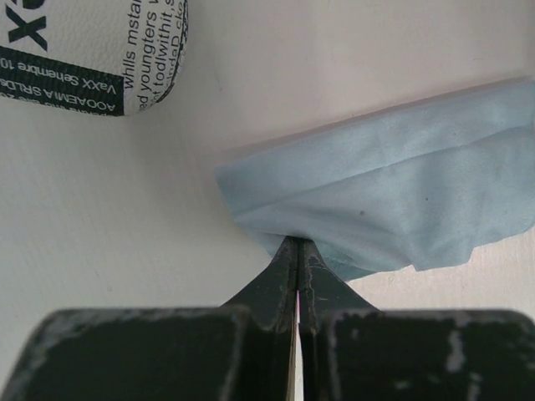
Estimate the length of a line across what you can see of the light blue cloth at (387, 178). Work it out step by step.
Physical size ~ 6.8 cm
Edges: (373, 115), (408, 264)
Size in the image = sqrt((408 - 373)**2 + (264 - 115)**2) = 153 px
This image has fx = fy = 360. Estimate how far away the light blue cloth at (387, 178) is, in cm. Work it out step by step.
Depth = focal length * physical size / size in the image = 360 * 6.8 / 153 = 16.0 cm
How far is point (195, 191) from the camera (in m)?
0.147
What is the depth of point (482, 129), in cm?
14.9
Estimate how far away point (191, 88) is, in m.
0.138
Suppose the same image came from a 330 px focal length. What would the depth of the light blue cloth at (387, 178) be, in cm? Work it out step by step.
Depth = focal length * physical size / size in the image = 330 * 6.8 / 153 = 14.7 cm
